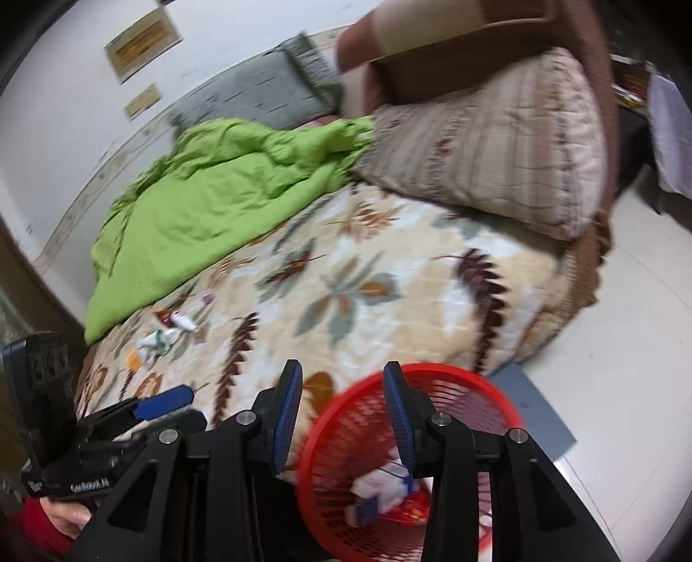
<question>So how far away from us is the surface at (x=210, y=442) in this picture? Use cm.</question>
<answer>approx. 6.7 cm</answer>
<question>How far is the grey mat at (x=536, y=410) away from the striped pillow at (x=497, y=143)? Use cm.</question>
<answer>approx. 40.5 cm</answer>
<question>How far apart are the crumpled green quilt at (x=207, y=202) and the surface at (x=210, y=442) in real space, point to point? Use cm.</question>
<answer>approx. 84.3 cm</answer>
<question>Need depth of the striped pillow at (x=497, y=143) from the camera. Use cm.</question>
<answer>approx. 29.3 cm</answer>
<question>Depth of the grey mat at (x=536, y=410) from the viewer? Use cm.</question>
<answer>approx. 29.5 cm</answer>
<question>Of the crumpled green quilt at (x=207, y=202) and the surface at (x=310, y=149), which sits deeper in the scene?</question>
<answer>the crumpled green quilt at (x=207, y=202)</answer>
